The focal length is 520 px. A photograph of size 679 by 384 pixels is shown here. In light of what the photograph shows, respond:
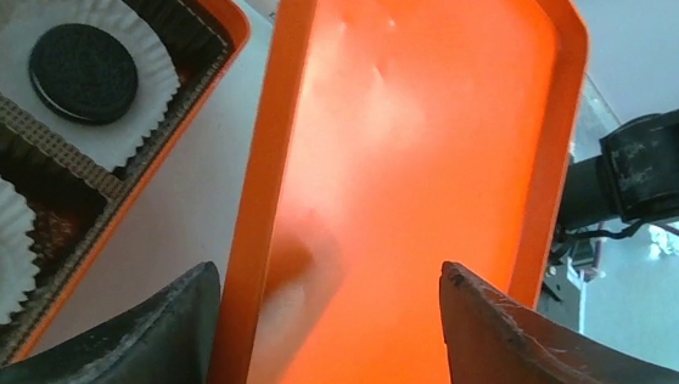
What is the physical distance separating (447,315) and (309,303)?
0.040 meters

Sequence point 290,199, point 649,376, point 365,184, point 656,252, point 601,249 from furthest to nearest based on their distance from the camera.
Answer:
point 656,252
point 601,249
point 365,184
point 290,199
point 649,376

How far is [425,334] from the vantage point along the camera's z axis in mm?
199

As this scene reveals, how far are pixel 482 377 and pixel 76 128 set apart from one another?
20.1cm

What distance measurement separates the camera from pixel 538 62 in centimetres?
24.7

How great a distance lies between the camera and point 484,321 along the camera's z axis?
103 mm

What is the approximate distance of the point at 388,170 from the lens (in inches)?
6.93

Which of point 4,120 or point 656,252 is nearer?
point 4,120

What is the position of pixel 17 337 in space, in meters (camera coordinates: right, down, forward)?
(-0.100, 0.045, 0.158)

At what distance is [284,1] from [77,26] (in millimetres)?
152

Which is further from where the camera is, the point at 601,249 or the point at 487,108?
the point at 601,249

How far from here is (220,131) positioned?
293 mm

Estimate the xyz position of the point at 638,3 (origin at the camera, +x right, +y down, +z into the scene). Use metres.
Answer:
(0.373, -0.236, 0.660)

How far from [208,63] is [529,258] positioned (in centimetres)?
18.3

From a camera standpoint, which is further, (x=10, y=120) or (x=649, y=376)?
(x=10, y=120)

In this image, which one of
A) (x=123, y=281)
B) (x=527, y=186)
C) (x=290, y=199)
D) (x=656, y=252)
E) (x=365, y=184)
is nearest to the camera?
(x=290, y=199)

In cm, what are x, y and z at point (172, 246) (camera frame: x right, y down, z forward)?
(-8.1, 2.6, 25.1)

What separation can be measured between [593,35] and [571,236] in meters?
0.337

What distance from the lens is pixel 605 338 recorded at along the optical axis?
55.8cm

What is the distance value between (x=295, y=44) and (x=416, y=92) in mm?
69

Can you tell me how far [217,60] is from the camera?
0.254 meters

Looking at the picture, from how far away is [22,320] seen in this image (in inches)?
6.47

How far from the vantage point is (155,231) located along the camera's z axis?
0.812 feet
